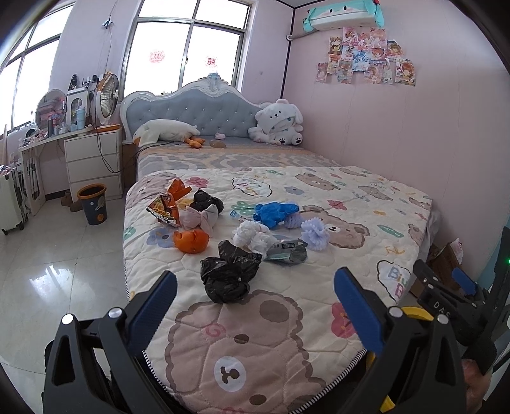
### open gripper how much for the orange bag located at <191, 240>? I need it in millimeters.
Around 44 mm, I'd say.

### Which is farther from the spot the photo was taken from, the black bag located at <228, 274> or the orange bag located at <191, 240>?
I think the orange bag.

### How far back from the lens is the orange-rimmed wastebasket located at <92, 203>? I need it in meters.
Roughly 1.121 m.

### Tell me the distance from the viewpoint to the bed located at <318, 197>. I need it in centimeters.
Roughly 75.2 cm from the viewpoint.

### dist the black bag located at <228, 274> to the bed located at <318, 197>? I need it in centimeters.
Roughly 60.0 cm.

